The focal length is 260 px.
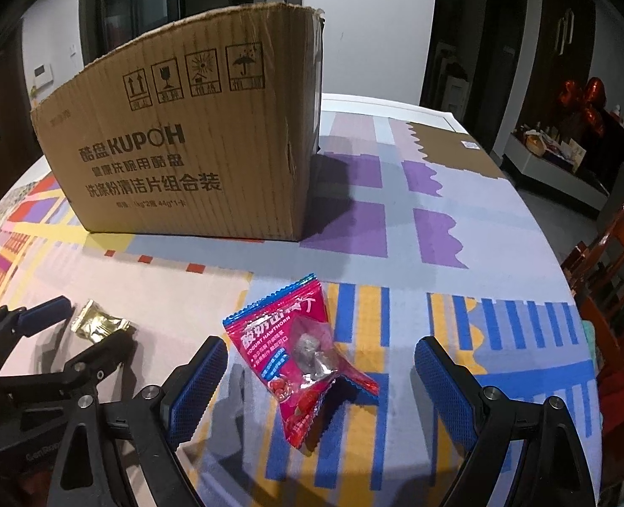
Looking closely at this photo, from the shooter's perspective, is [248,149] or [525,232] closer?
[248,149]

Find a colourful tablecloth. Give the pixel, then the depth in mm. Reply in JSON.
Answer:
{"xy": [401, 209], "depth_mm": 210}

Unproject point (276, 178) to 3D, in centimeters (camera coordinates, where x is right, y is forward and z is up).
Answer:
(-2.0, 14.0, 4.2)

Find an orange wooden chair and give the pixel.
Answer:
(616, 269)

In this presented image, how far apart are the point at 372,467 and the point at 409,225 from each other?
0.172 metres

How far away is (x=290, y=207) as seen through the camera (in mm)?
157

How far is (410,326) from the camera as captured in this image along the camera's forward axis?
0.139 m

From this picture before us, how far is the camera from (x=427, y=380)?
9.5 centimetres

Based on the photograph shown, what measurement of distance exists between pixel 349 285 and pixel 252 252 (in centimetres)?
7.1

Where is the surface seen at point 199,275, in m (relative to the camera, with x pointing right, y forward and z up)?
(-0.076, 0.165, -0.014)

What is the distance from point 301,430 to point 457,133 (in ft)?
1.543

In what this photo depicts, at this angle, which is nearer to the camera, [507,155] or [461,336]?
[461,336]

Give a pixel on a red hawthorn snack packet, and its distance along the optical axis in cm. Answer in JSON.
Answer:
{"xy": [306, 355], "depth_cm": 10.5}

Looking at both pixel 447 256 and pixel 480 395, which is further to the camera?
pixel 447 256

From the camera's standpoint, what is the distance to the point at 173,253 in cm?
17.8

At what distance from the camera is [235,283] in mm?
161

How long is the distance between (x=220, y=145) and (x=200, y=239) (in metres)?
0.086

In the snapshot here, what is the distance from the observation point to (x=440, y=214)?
207 millimetres

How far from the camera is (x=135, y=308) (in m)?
0.146

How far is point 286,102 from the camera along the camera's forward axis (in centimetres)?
10.7
